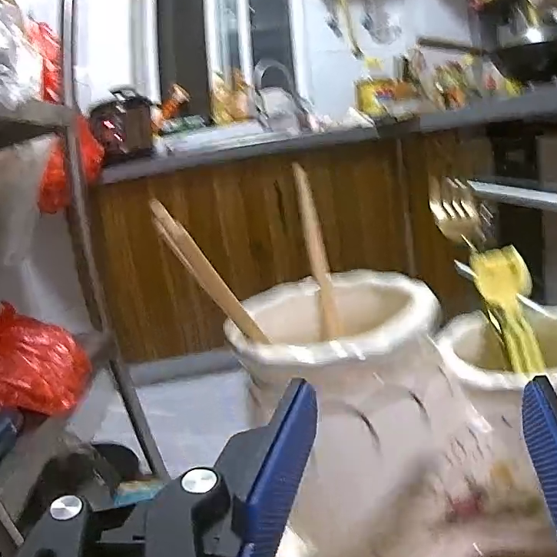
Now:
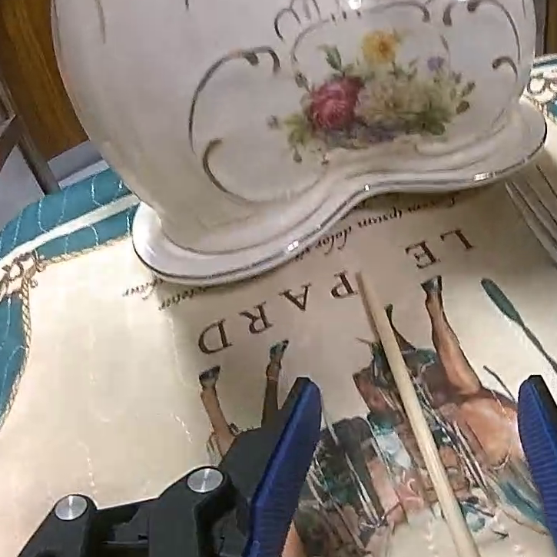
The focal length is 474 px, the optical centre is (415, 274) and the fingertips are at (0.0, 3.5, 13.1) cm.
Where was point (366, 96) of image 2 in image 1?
[489, 504]
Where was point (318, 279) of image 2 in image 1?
out of view
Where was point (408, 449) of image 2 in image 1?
out of view
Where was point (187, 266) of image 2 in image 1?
out of view
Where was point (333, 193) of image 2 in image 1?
[454, 555]
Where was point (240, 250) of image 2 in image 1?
out of view
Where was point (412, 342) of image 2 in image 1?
out of view
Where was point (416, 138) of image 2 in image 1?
[518, 518]
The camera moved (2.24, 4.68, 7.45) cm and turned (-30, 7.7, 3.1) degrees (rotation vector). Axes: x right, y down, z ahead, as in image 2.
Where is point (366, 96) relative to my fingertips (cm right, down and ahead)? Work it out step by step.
In image 1: (489, 504)
Lens distortion: too large to triangulate
Depth ≈ 14.4 cm
Right of the camera ≈ -1.6 cm
Down from the camera ≈ -5.7 cm
From the fingertips = (right, down, depth) − fingertips = (-1.6, -5.7, 14.4) − (0.0, 3.5, 13.1) = (-1.6, -9.2, 1.3) cm
Between the fingers? no
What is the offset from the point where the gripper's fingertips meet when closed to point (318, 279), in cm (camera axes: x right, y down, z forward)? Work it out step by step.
In image 1: out of view, so can't triangulate
Depth ≈ 17.6 cm
Right of the camera = (x − centre x) × depth ÷ focal length = (318 − 415) × 17.6 ÷ 474 = -3.6 cm
Down from the camera = (y − centre y) × depth ÷ focal length = (279 − 274) × 17.6 ÷ 474 = 0.2 cm
From the fingertips = (right, down, depth) − fingertips = (-3.6, 0.2, 17.6) − (0.0, 3.5, 13.1) = (-3.6, -3.3, 4.5) cm
Between the fingers? no
